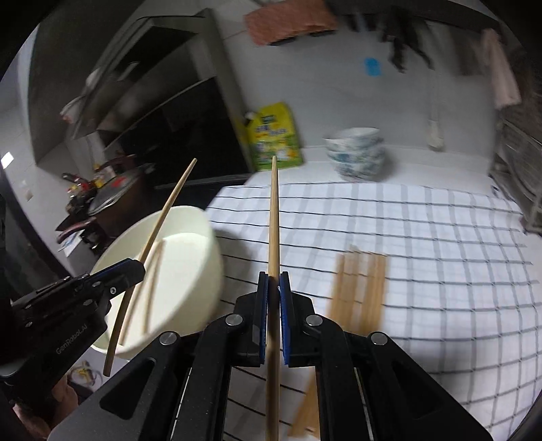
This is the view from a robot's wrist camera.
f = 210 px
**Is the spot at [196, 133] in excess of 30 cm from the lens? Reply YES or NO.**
YES

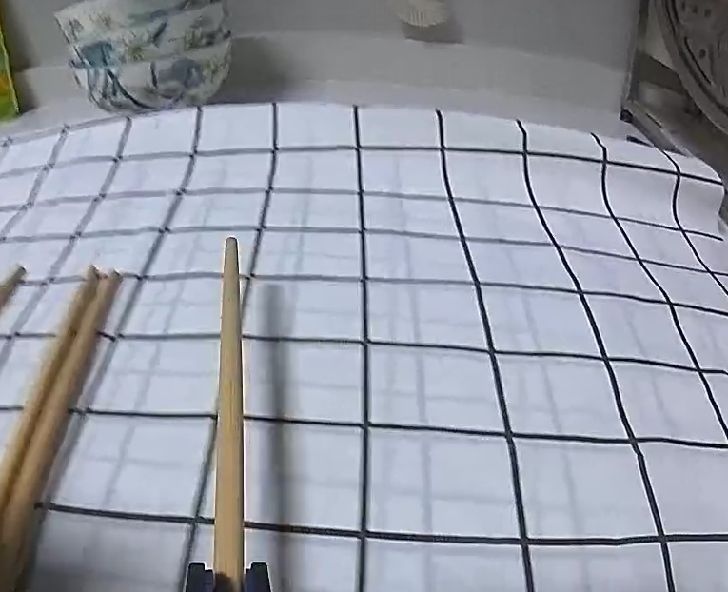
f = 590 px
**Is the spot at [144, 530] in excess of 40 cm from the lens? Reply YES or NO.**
NO

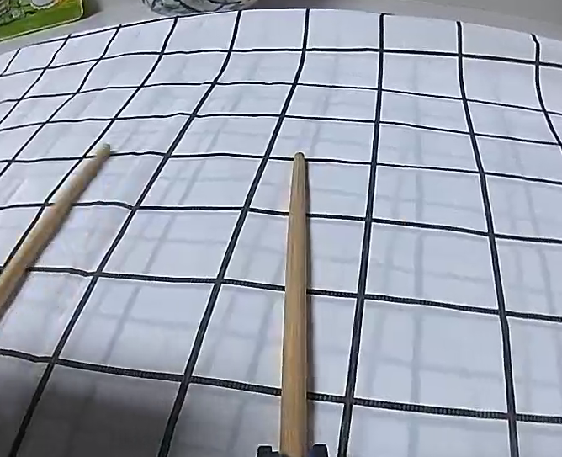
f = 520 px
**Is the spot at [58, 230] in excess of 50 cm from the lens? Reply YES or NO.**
NO

